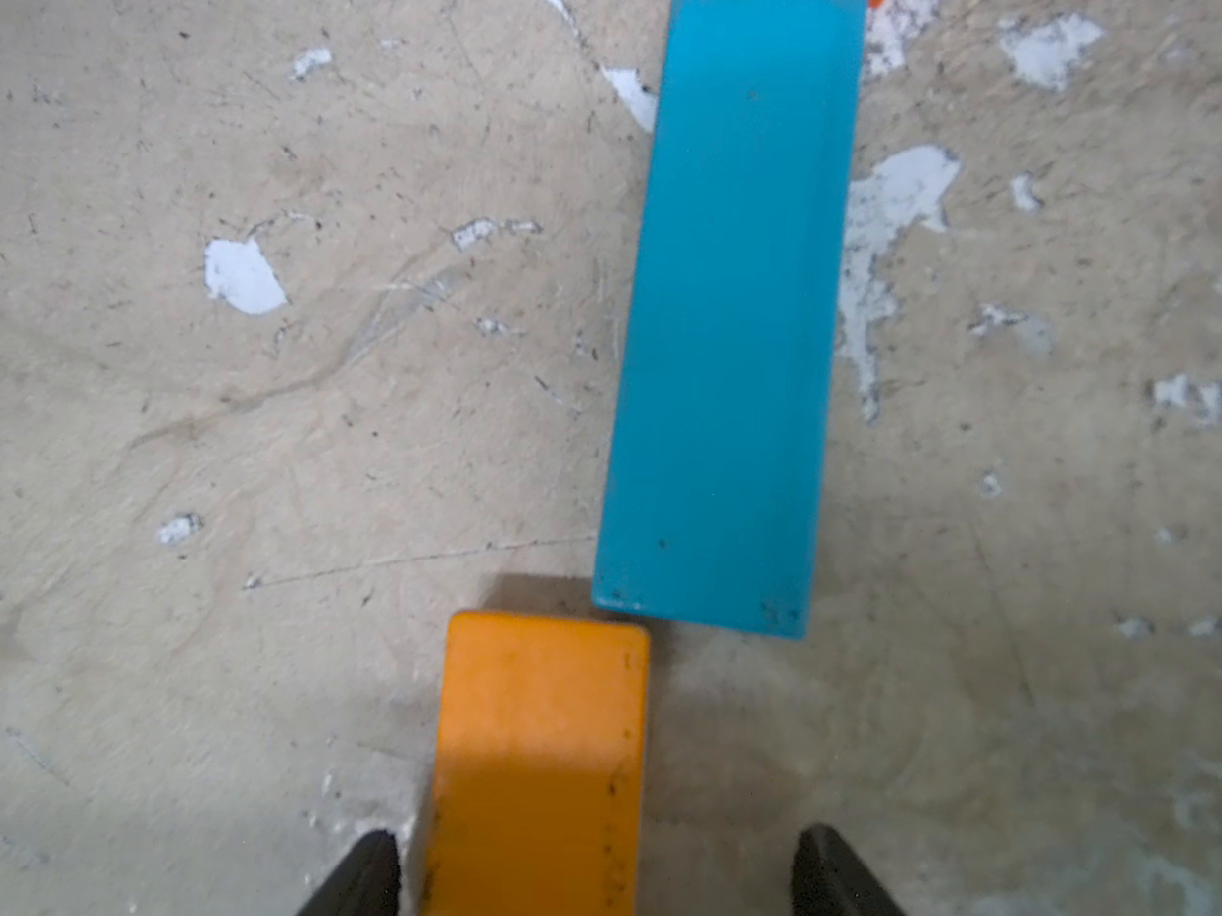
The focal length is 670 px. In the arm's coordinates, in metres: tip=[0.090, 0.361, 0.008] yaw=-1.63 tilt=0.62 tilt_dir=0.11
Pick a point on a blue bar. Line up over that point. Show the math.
Blue bar: pixel (735, 307)
Where the gripper would land: (593, 870)
Error right in the picture ≈ 0.021 m
Error up in the picture ≈ 0.074 m
Picture right, in the arm's axes = (cos(yaw), sin(yaw)) = (cos(-1.63), sin(-1.63)) = (-0.059, -0.998)
Picture up, in the arm's axes = (-sin(yaw), cos(yaw)) = (0.998, -0.059)
Move = error right × picture right + error up × picture up = 0.021 × (-0.059, -0.998) + 0.074 × (0.998, -0.059) = (0.073, -0.025) m
New position = tip + move = (0.090, 0.361) + (0.073, -0.025) = (0.163, 0.336) m
Distance to move = √(0.073² + (-0.025)²) = 0.077 m
Already lined up (within 0.02 m)? 0.077 ≥ 0.02, so no
